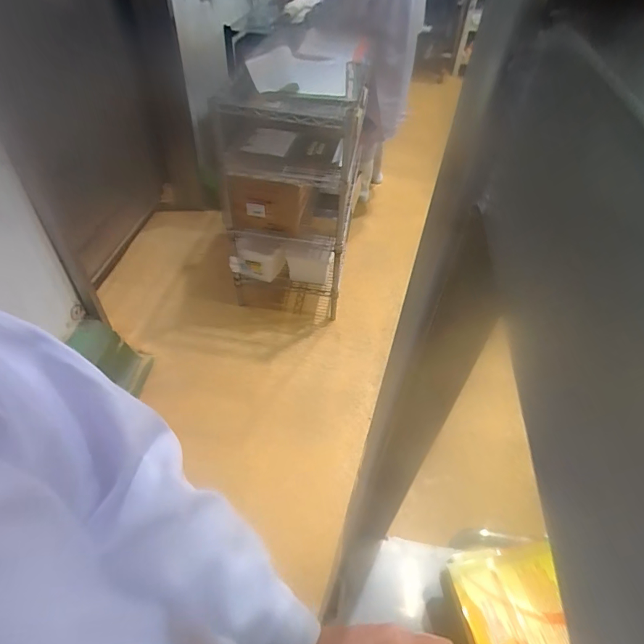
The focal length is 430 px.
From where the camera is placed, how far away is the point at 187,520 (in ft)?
1.221

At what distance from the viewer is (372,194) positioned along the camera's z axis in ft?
9.289

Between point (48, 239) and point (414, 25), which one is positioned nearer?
point (48, 239)

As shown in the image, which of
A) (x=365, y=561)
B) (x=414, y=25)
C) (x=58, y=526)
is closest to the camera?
(x=58, y=526)

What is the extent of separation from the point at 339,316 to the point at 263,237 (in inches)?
24.24

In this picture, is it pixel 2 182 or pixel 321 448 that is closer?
pixel 2 182

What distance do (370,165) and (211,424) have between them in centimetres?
168.3

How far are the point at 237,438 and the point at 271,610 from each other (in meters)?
1.249

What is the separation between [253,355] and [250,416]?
290 millimetres

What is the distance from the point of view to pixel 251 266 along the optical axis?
72.21 inches

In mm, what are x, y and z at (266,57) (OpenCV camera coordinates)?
(-225, -1078, 1745)

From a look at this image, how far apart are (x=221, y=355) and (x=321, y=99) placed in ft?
3.522

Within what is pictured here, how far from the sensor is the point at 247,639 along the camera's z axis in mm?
335

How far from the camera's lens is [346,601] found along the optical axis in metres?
0.447

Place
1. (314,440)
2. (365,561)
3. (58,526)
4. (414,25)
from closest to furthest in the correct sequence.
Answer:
(58,526) → (365,561) → (314,440) → (414,25)

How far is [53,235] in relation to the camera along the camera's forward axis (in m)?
1.336

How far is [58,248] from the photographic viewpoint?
1.367 m

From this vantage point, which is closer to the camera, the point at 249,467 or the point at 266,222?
the point at 249,467

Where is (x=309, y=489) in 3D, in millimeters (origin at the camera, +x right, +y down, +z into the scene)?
(-41, 547, 1398)

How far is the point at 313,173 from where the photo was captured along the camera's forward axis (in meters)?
1.486

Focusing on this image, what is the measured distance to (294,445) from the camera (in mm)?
1527

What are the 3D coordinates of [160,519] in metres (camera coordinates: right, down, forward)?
(-0.137, 0.167, 0.362)

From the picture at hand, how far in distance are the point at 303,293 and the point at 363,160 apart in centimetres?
91.5
